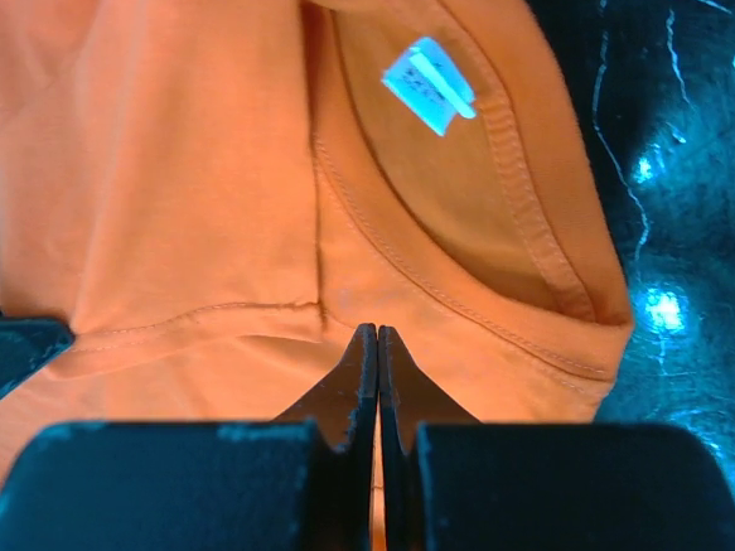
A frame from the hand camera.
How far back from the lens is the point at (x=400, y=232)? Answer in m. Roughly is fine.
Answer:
In camera coordinates, the point at (x=400, y=232) has a depth of 0.18 m.
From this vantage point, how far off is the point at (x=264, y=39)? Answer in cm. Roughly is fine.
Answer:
The point at (x=264, y=39) is at a depth of 16 cm.
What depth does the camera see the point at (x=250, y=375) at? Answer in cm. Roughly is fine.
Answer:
The camera sees the point at (x=250, y=375) at a depth of 25 cm.
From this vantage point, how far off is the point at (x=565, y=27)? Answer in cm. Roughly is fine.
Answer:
From where the picture was taken, the point at (x=565, y=27) is about 14 cm away.
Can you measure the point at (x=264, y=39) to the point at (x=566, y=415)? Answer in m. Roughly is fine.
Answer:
distance from the point at (x=264, y=39) to the point at (x=566, y=415) is roughly 0.16 m
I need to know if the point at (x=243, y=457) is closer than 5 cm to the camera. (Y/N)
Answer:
Y.
